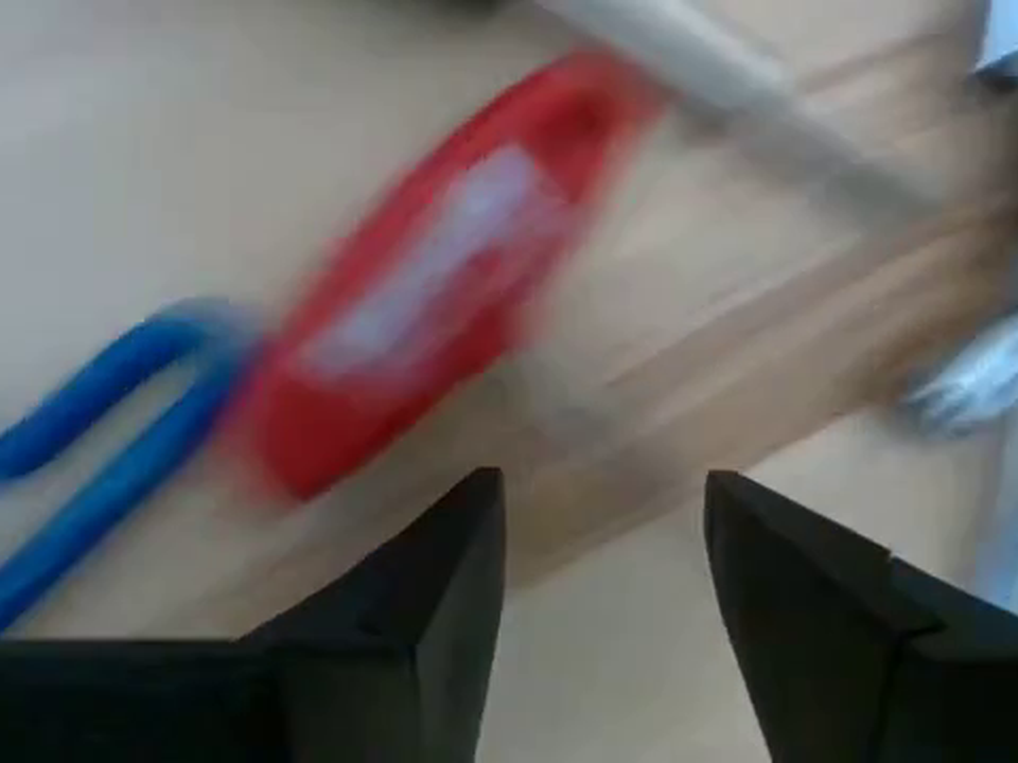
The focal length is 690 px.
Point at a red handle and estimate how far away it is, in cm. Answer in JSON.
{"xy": [429, 276], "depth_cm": 9.7}
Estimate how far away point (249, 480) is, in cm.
10.4
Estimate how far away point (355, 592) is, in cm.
6.6
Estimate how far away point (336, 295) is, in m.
0.097
